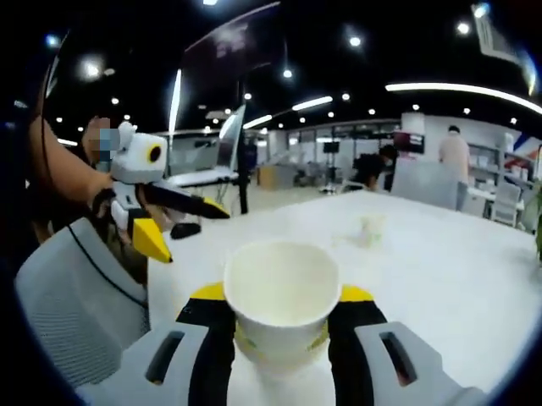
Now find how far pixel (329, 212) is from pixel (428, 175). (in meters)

0.724

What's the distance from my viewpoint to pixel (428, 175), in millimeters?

776

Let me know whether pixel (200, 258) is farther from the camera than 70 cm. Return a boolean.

false

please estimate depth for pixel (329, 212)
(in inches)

26.5

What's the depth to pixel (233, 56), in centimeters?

48.9

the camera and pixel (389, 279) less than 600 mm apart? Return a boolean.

true

